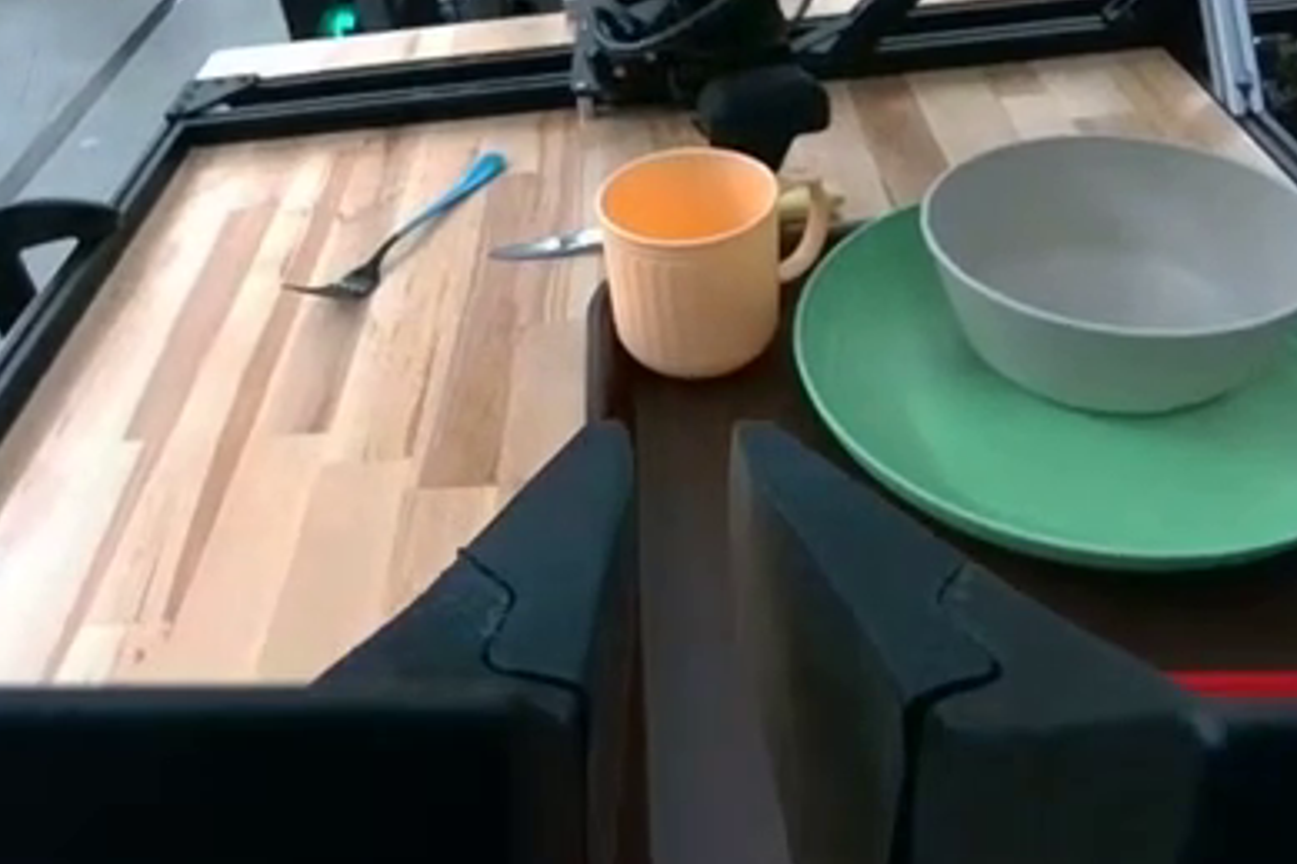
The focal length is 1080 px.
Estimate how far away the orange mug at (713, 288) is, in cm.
54.0
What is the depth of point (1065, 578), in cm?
42.4
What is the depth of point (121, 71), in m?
3.231
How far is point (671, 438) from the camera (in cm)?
51.7
